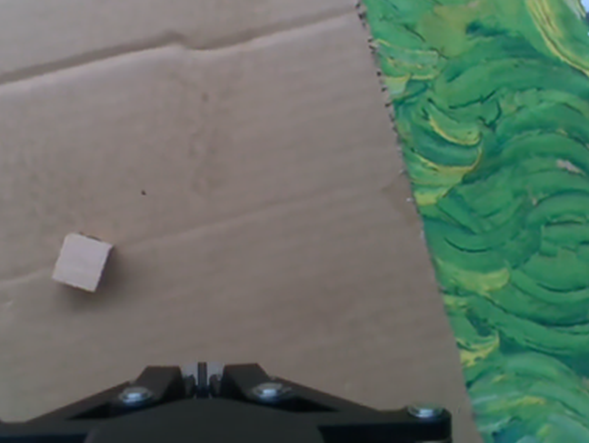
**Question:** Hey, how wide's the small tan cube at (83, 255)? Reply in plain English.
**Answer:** I'd estimate 0.019 m.

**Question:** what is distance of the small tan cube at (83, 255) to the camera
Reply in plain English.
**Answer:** About 0.304 m from the camera.

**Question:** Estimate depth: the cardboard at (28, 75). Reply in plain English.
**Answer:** The camera is 0.319 m from the cardboard at (28, 75).

